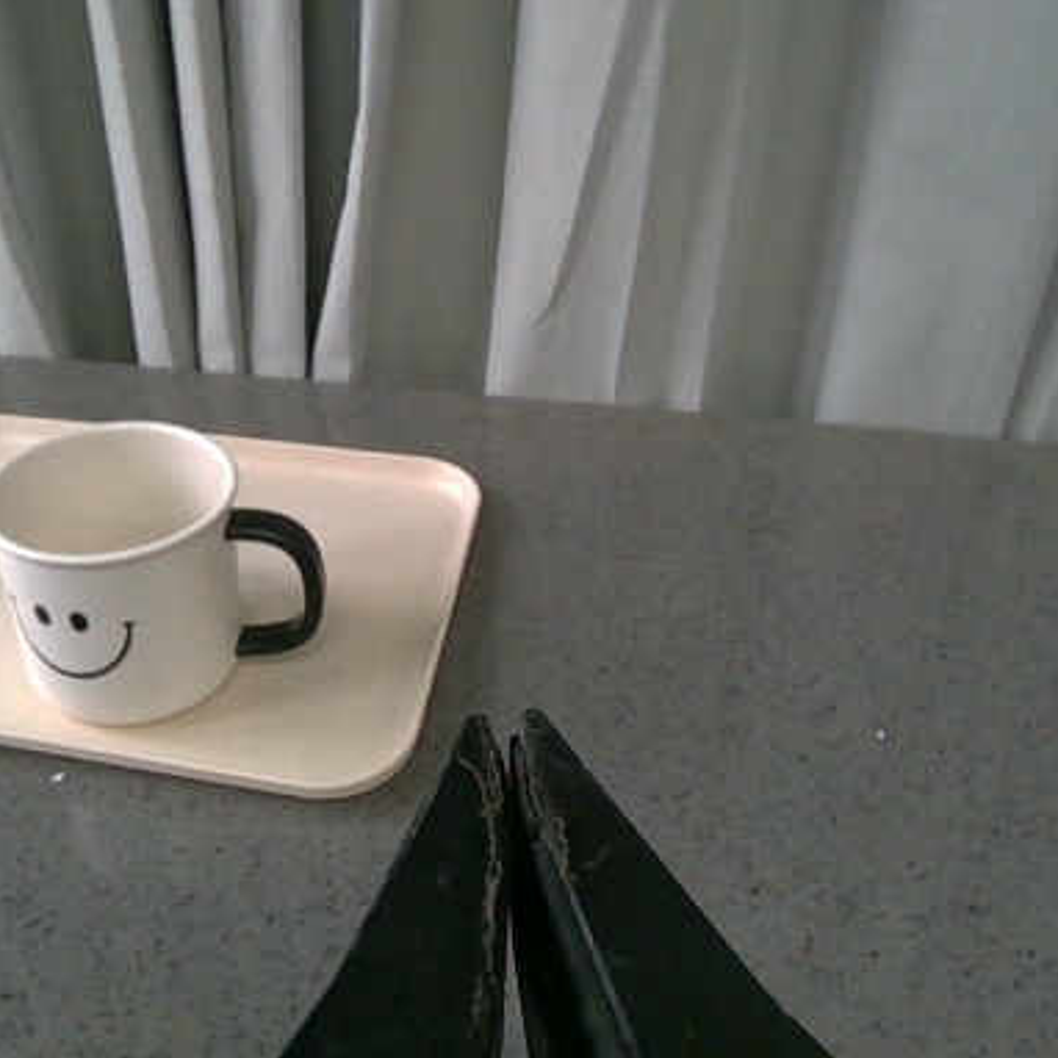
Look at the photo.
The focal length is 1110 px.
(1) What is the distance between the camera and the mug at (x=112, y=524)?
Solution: About 44.1 cm.
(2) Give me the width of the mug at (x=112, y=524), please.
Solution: About 10.4 cm.
